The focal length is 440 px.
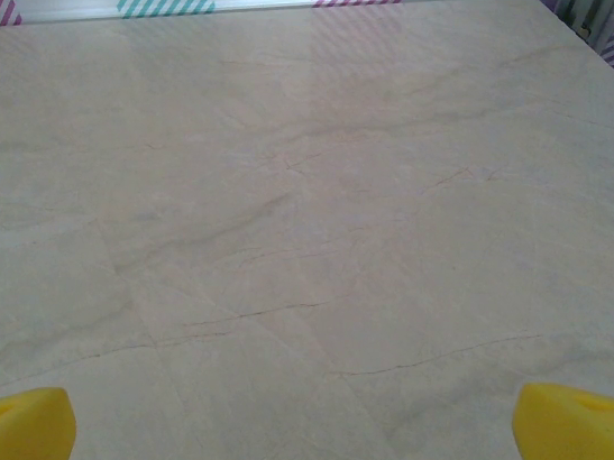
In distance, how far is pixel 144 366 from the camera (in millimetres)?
170

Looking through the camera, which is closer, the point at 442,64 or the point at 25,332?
the point at 25,332

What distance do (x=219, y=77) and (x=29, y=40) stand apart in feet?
0.608

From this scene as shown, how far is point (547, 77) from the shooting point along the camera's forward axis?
1.049ft

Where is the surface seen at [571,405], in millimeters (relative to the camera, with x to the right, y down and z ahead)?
(47, 31, 78)

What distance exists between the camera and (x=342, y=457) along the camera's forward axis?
149 millimetres

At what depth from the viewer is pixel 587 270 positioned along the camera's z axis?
20.5 cm

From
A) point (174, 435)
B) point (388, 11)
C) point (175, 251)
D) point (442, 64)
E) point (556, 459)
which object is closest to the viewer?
point (556, 459)

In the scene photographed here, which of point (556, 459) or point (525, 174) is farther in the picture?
point (525, 174)

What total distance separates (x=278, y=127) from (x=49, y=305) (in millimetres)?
165

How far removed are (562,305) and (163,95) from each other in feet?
0.888

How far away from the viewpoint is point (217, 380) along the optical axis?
16.7 centimetres

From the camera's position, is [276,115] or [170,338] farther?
[276,115]

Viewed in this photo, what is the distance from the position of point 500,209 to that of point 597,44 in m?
0.294

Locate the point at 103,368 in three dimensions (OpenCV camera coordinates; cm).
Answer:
(-8.1, 5.5, 16.9)

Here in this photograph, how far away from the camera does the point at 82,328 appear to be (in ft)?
0.596

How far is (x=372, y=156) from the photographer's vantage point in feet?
0.853

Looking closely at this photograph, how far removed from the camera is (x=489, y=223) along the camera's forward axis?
0.224 metres

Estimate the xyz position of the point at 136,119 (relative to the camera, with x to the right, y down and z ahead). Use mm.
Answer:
(-113, -73, 287)

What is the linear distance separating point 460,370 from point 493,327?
0.086 feet

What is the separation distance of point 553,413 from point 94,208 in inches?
8.77

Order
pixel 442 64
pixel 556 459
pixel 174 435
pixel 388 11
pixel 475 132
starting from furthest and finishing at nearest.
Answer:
pixel 388 11, pixel 442 64, pixel 475 132, pixel 174 435, pixel 556 459

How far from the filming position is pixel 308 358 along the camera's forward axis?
0.570 ft
